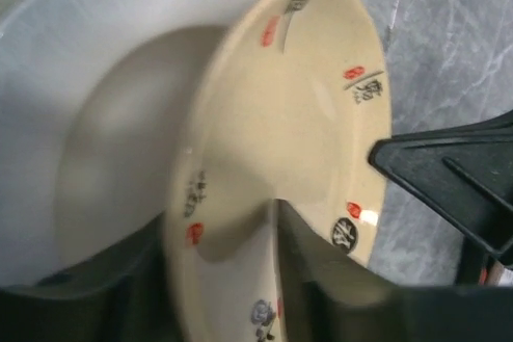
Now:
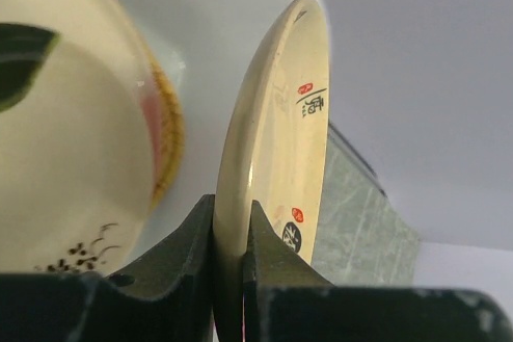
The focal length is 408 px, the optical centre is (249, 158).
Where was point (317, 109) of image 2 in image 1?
moved
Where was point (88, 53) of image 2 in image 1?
out of view
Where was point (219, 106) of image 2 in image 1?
out of view
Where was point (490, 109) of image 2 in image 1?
out of view
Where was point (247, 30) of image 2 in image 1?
out of view
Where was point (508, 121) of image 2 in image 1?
out of view
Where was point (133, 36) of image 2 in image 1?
out of view
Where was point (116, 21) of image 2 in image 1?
out of view
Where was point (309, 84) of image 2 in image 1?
moved
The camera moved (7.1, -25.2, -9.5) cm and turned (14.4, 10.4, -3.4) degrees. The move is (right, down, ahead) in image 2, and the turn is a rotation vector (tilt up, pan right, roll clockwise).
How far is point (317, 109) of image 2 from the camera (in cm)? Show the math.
Match in image 1: it moved, so can't triangulate
Depth by eye ~ 21.6 cm
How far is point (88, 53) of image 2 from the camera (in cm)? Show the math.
Match in image 1: out of view, so can't triangulate
Depth by eye ~ 23.7 cm
